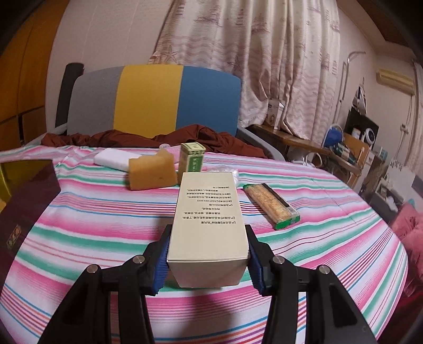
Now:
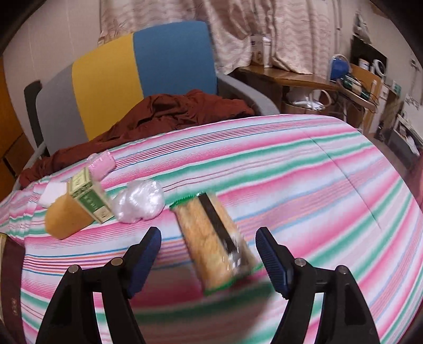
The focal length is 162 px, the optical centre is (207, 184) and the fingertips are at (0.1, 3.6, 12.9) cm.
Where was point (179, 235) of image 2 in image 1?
[249, 202]
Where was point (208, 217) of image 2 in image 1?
[270, 192]
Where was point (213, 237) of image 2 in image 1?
[275, 200]
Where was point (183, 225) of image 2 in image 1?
[254, 194]
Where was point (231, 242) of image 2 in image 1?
[285, 203]
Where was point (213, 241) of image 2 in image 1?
[276, 201]
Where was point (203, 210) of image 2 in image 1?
[266, 189]
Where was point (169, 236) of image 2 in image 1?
[244, 201]
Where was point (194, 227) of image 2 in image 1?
[263, 195]
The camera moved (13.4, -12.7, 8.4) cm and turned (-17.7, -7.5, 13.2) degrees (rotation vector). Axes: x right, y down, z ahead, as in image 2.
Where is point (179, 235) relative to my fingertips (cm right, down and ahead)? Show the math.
Same point in image 1: (249, 202)
Lens distortion: small
With the camera's turn undone = (249, 202) rotated by (17.7, 7.5, -13.2) degrees = (271, 138)
Disparity in y = 138 − 235 = -97 px
Pixels from centre = 138 − 184 = -46 px
Depth = (focal length × move down − pixels from centre × move ahead) / disparity = (162 × (-12.7) − (-46) × 8.4) / (-97) = (-2057.4 − (-386.4)) / (-97) = -1671 / (-97) = 17.2 cm
Right of the camera ≈ -3.1 cm
Down from the camera ≈ 5.6 cm
From the fingertips = (right, down, depth) − fingertips = (-3.1, 5.6, 17.2) − (0.1, 3.6, 12.9) = (-3.2, 2.0, 4.3) cm
Would the fingertips close on that exact spot? no
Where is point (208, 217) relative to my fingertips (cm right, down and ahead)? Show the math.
Same point in image 1: (270, 192)
Lens distortion: small
With the camera's turn undone = (270, 192) rotated by (17.7, 7.5, -13.2) degrees = (294, 121)
Disparity in y = 121 − 217 = -96 px
Pixels from centre = 121 − 184 = -63 px
Depth = (focal length × move down − pixels from centre × move ahead) / disparity = (162 × (-12.7) − (-63) × 8.4) / (-96) = (-2057.4 − (-529.2)) / (-96) = -1528.2 / (-96) = 15.9 cm
Right of the camera = (x − centre x) × depth / focal length = (208 − 207) × 15.9 / 162 = 0.1 cm
Down from the camera = (y − centre y) × depth / focal length = (217 − 184) × 15.9 / 162 = 3.2 cm
From the fingertips = (right, down, depth) − fingertips = (0.1, 3.2, 15.9) − (0.1, 3.6, 12.9) = (0.0, -0.4, 3.0) cm
Would the fingertips close on that exact spot? no
